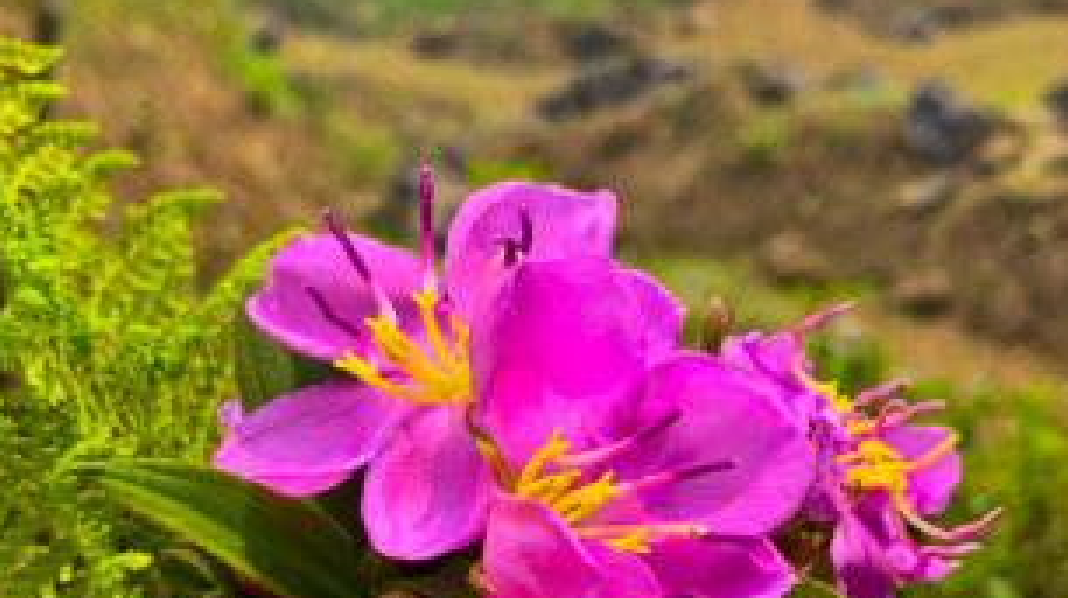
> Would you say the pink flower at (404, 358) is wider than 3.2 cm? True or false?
true
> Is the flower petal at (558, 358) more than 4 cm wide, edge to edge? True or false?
false
